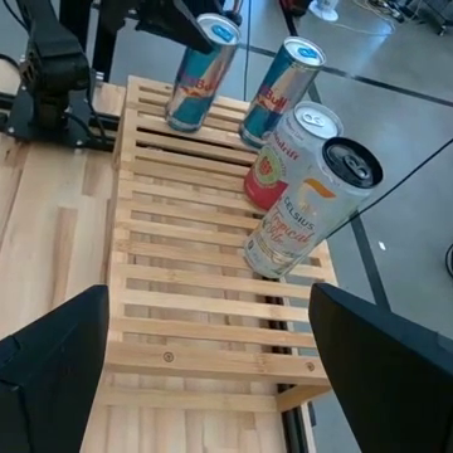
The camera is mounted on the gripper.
For the fingers to line up with the red can at (308,126), the hand should shift 12.2 cm to the right.
The approach depth from the fingertips to the red can at (308,126) is about 31.6 cm.
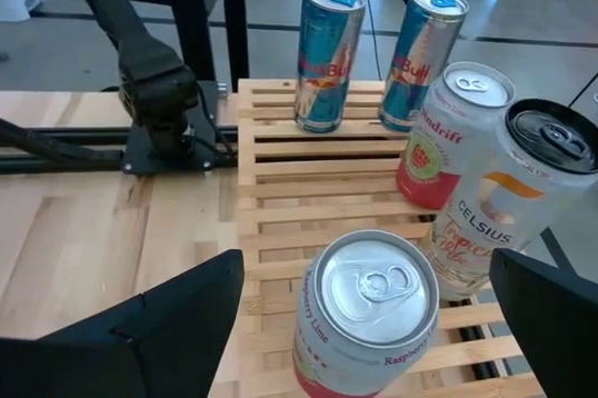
For the fingers to line up with the blue can at (331,15), the hand should shift 1.5 cm to the left.
The approach depth from the fingertips to the blue can at (331,15) is about 22.0 cm.
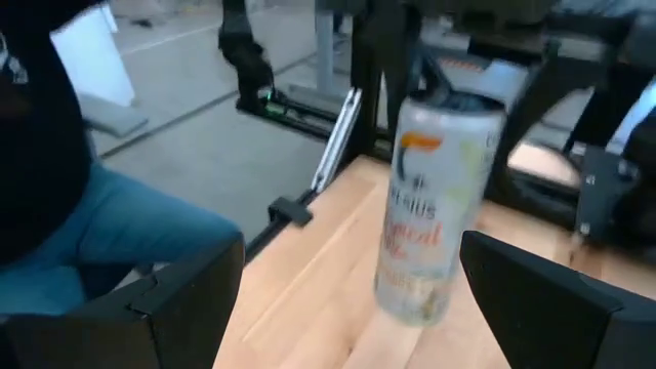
For the fingers to line up with the white canned beverage at (449,129), the hand should shift 5.4 cm to the right.
The approach depth from the fingertips to the white canned beverage at (449,129) is about 7.5 cm.
